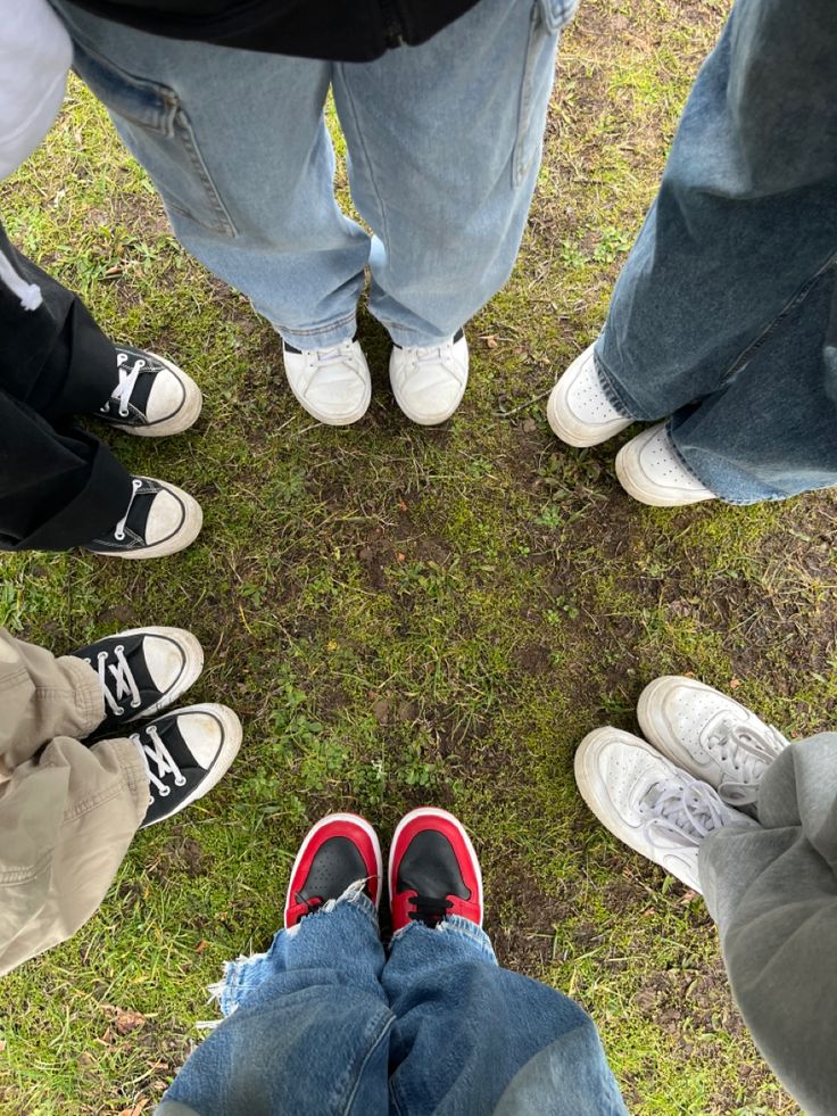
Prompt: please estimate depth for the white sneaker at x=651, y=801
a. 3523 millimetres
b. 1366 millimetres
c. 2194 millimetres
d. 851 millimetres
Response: d

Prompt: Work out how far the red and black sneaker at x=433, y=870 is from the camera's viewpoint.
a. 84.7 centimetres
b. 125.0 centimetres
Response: a

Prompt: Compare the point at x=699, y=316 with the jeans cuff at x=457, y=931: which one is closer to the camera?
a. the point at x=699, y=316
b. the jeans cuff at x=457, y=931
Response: a

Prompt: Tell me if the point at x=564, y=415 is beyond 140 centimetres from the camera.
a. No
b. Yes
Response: a

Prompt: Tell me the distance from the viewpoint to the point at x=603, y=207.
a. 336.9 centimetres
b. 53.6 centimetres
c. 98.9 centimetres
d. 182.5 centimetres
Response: c

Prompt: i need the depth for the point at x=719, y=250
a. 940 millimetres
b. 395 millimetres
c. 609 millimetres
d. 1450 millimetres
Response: c

